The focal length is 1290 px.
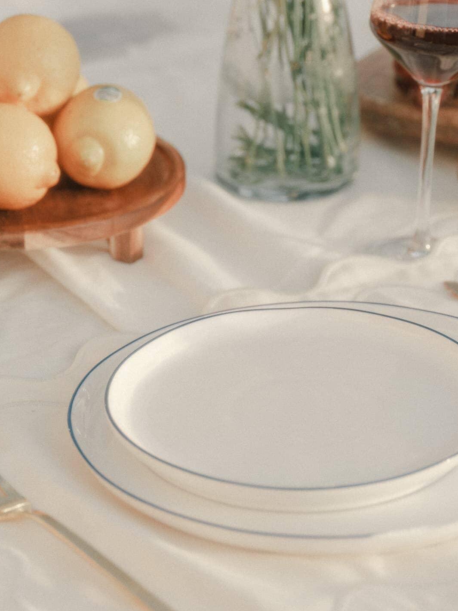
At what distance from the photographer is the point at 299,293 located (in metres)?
0.96

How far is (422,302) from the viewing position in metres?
0.93

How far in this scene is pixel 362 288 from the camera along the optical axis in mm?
956

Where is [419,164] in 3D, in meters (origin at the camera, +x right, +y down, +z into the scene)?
(0.17, -0.13, 1.16)

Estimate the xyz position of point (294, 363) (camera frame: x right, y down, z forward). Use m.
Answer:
(0.04, 0.04, 0.80)

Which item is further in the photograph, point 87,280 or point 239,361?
point 87,280

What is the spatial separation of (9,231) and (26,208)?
4 cm

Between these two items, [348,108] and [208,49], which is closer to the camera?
[348,108]

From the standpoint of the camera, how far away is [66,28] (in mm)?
1469

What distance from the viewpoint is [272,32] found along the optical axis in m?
1.06

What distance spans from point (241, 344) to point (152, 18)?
0.78m

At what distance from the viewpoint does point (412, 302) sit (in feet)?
3.05

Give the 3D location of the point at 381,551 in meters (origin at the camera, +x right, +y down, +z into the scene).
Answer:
(0.08, 0.12, 0.65)

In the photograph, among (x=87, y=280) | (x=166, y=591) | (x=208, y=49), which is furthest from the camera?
(x=208, y=49)

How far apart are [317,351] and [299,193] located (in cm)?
33

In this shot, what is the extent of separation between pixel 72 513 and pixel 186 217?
434mm

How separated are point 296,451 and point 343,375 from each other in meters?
0.09

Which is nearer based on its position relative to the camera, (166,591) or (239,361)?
(166,591)

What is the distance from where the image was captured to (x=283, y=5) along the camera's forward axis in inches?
41.5

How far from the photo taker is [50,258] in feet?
3.20

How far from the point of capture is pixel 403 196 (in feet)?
3.69

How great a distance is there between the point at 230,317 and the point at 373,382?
11 centimetres

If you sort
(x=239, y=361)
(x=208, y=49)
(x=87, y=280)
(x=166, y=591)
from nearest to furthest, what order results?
(x=166, y=591) → (x=239, y=361) → (x=87, y=280) → (x=208, y=49)
